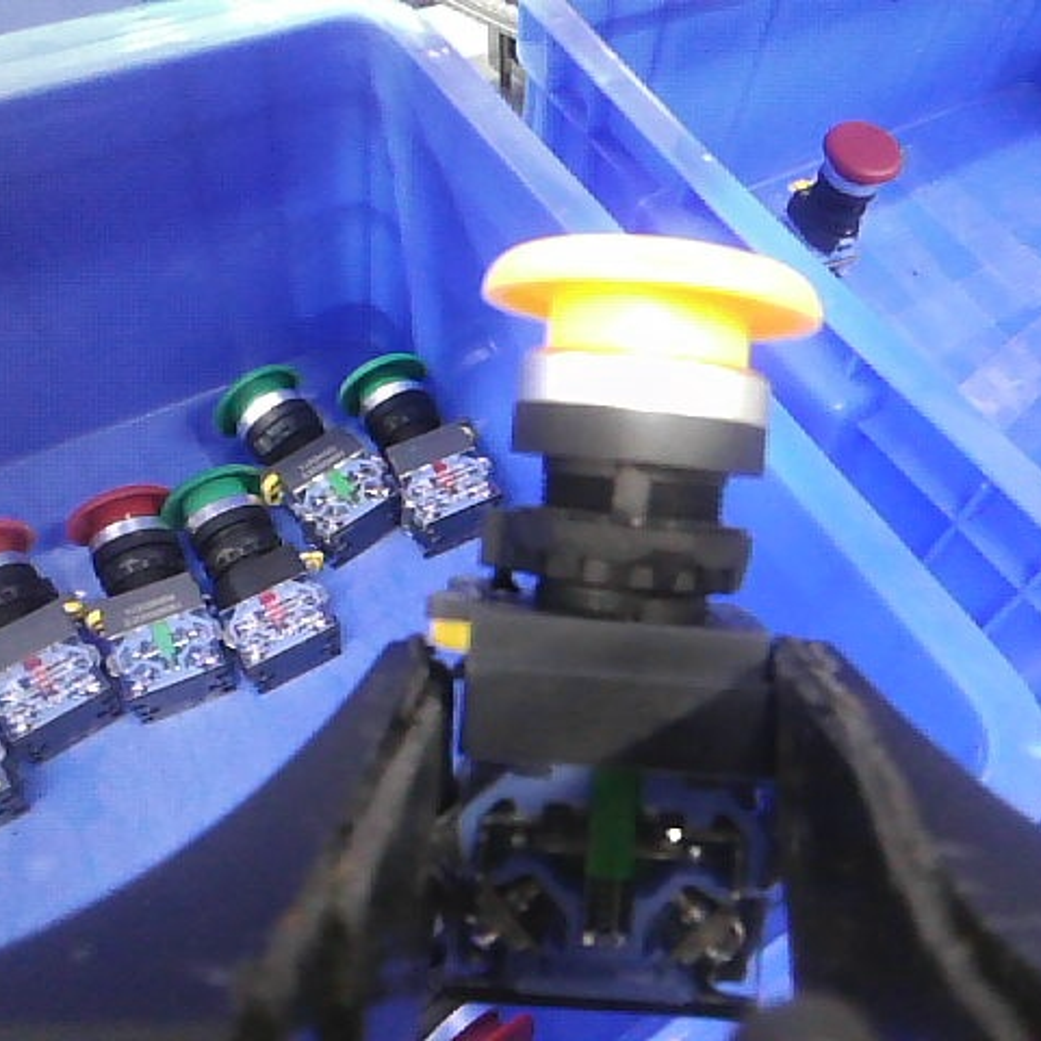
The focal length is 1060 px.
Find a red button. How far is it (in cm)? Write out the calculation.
Position in the image: (864, 152)
Opposite edges: (825, 152), (901, 152)
Size in pixels = 901 - 825 = 76 px
Real size: about 3.4 cm
Depth = focal length * real size / size in pixels = 1060 * 3.4 / 76 = 47.4 cm
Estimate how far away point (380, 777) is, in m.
0.09
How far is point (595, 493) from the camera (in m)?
0.11
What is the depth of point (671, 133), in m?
0.34
